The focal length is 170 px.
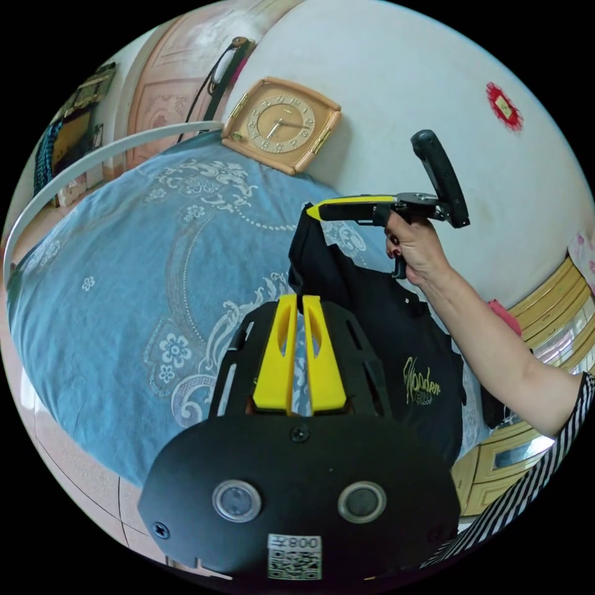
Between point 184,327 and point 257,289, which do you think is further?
point 257,289

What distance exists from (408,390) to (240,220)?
25.24 inches

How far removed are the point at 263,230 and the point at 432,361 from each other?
2.310 feet

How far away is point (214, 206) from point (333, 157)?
2.222ft

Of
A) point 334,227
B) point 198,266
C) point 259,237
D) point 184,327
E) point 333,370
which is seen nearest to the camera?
point 333,370

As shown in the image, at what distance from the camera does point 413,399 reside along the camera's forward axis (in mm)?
378

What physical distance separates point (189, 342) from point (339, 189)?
962mm

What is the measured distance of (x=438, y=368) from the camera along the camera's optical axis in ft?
1.636

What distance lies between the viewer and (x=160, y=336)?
210mm

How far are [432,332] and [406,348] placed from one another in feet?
0.803

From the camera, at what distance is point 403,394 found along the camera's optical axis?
0.368 metres

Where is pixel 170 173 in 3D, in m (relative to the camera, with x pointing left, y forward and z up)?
(0.413, 0.366, 0.414)

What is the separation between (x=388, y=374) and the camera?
1.220ft

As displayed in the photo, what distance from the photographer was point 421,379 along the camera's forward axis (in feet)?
1.406

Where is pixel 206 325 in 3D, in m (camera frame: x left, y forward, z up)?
(0.151, 0.257, -0.035)

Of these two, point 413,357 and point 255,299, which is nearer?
point 255,299

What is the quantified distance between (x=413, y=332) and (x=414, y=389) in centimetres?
19.0

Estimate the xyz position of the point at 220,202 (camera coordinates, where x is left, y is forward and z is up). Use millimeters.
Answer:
(222, 412, 283)

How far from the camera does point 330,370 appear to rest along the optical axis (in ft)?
0.242

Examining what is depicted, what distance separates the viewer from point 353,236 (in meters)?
0.634

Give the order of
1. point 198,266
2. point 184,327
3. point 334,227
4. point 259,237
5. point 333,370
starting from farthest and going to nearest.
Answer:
1. point 334,227
2. point 259,237
3. point 198,266
4. point 184,327
5. point 333,370

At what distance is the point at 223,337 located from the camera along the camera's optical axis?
26.2cm

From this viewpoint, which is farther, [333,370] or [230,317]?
[230,317]
